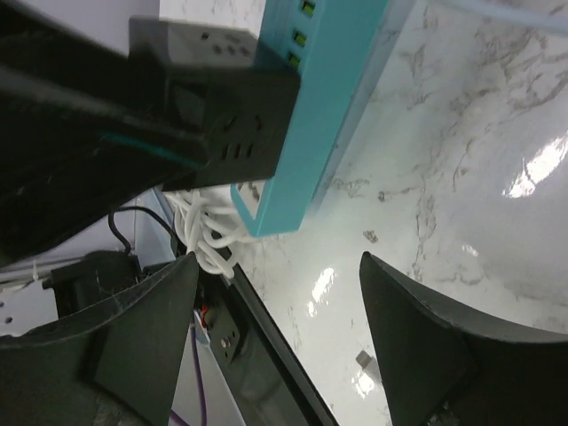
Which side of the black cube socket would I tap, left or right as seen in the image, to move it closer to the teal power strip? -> left
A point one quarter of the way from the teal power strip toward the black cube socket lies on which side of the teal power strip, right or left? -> left
